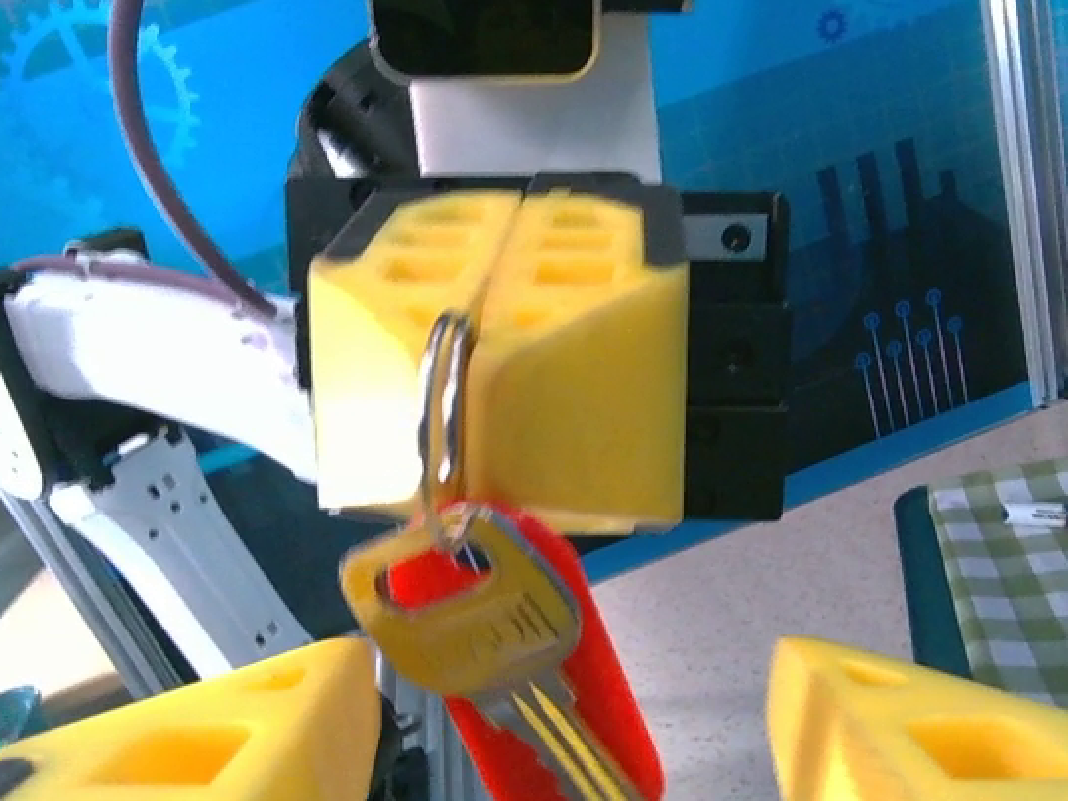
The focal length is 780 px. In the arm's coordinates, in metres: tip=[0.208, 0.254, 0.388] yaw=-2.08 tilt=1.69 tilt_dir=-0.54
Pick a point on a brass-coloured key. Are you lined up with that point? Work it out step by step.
Brass-coloured key: at (466, 613)
Going straight down, the gripper lands at: (571, 676)
Offset right in the picture ≈ -0.003 m
Offset up in the picture ≈ -0.014 m (measured parallel to the ground, though from here the point appears above the landing spot)
Picture right, in the arm's axes = (cos(yaw), sin(yaw)) = (cos(-2.08), sin(-2.08)) = (-0.487, -0.873)
Picture up, in the arm's axes = (-sin(yaw), cos(yaw)) = (0.873, -0.487)
Move = offset right × picture right + offset up × picture up = -0.003 × (-0.487, -0.873) + (-0.014) × (0.873, -0.487) = (-0.011, 0.009) m
Target = tip + move = (0.208, 0.254) + (-0.011, 0.009) = (0.197, 0.263) m
Distance to move = √((-0.011)² + 0.009²) = 0.014 m
Lined up (within 0.02 m)? 0.014 < 0.02, so yes
